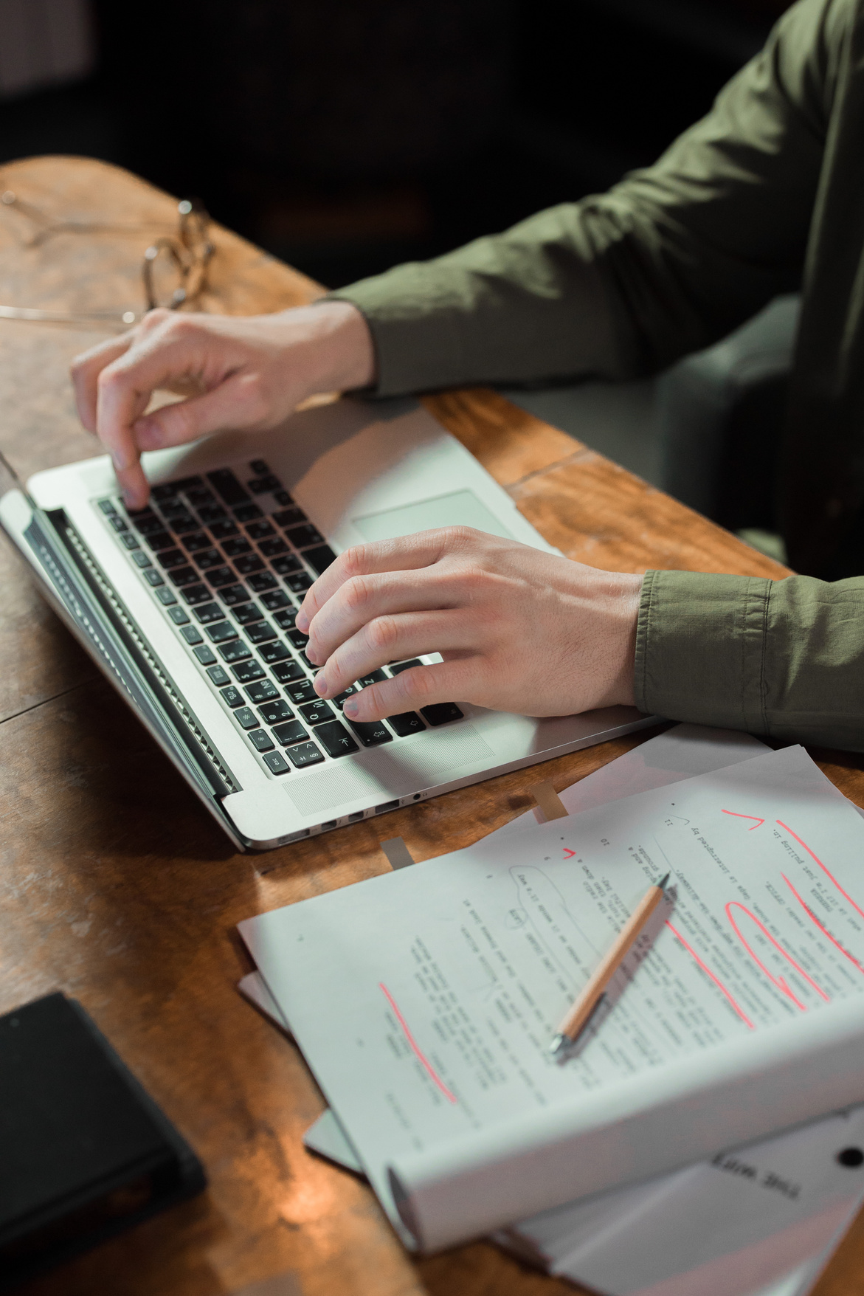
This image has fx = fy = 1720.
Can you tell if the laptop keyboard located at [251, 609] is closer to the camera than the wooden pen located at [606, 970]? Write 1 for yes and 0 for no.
0

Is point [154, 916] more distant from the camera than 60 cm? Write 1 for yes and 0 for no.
1

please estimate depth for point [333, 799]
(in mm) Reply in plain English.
The camera sees point [333, 799] at a depth of 864 mm.

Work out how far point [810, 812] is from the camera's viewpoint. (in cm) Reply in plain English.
Measured from the camera, point [810, 812] is 85.4 cm away.

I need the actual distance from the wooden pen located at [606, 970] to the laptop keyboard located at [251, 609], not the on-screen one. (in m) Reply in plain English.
The distance from the wooden pen located at [606, 970] to the laptop keyboard located at [251, 609] is 0.318 m.

